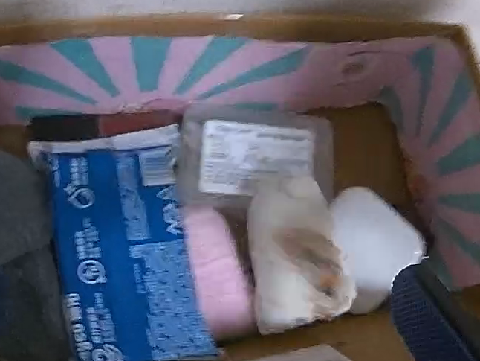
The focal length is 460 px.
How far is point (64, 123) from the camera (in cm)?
26.1
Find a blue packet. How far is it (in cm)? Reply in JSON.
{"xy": [140, 225], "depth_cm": 24.0}
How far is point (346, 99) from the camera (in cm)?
31.0
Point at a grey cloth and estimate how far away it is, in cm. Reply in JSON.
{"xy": [13, 236], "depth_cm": 22.1}
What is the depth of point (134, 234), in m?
0.237
